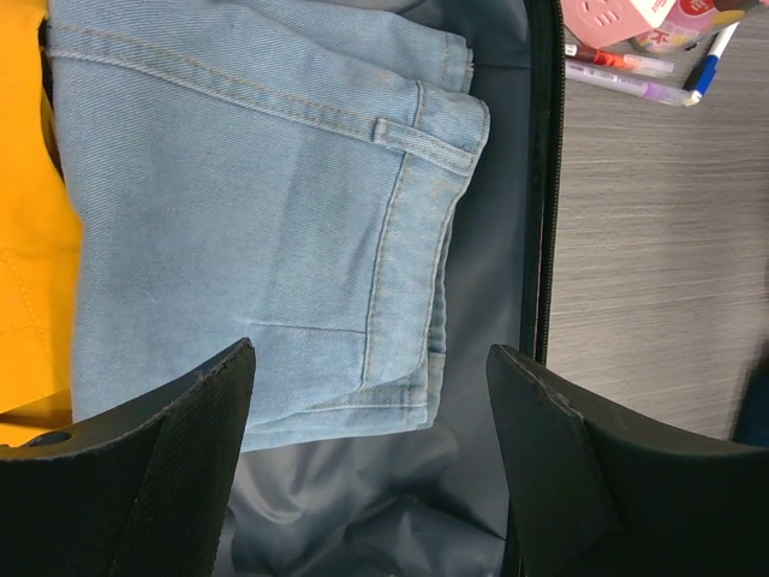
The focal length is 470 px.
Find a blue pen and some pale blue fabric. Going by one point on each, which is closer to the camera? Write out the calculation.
Blue pen: pixel (719, 47), depth ≈ 36.7 cm
Pale blue fabric: pixel (268, 167), depth ≈ 22.6 cm
Depths: 22.6 < 36.7
Closer: pale blue fabric
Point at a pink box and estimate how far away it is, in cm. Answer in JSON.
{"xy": [602, 23], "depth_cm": 31.3}
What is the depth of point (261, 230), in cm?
23.6
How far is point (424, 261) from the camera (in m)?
0.268
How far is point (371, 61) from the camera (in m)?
0.243
